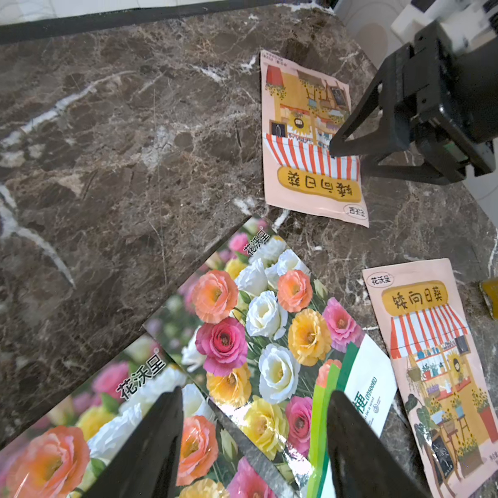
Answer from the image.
Q1. you're the gripper. is the flower packet located at (425,330) less than 50 centimetres from your fingertips?
[A] Yes
[B] No
A1. [A]

Q2. how far forward must the claw go to be level with the flower-print seed packet located at (253,325)
[A] 8.6 centimetres
[B] 17.1 centimetres
A2. [A]

